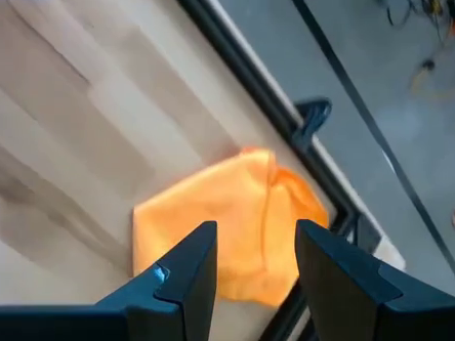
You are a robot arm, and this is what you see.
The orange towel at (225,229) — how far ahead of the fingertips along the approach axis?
Approx. 0.207 metres
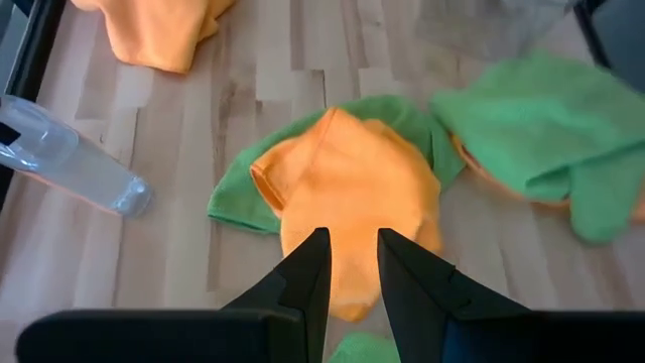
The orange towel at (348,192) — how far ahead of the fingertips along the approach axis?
Approx. 0.191 metres
